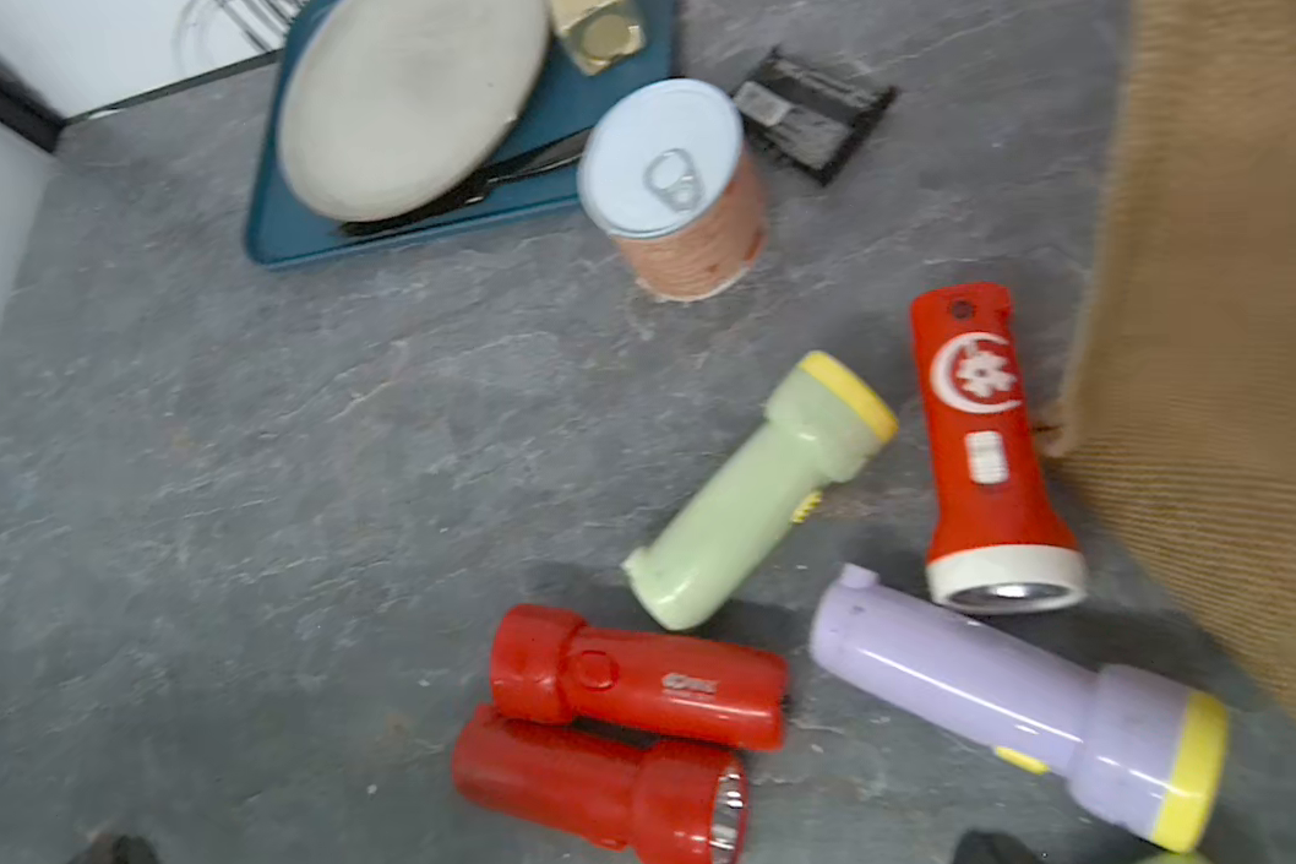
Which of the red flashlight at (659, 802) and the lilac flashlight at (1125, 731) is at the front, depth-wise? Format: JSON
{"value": "lilac flashlight"}
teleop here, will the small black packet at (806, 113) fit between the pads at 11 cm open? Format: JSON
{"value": true}
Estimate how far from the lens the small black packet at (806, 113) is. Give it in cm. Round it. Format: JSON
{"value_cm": 40}
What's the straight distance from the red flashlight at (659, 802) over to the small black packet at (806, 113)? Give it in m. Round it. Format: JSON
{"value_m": 0.30}
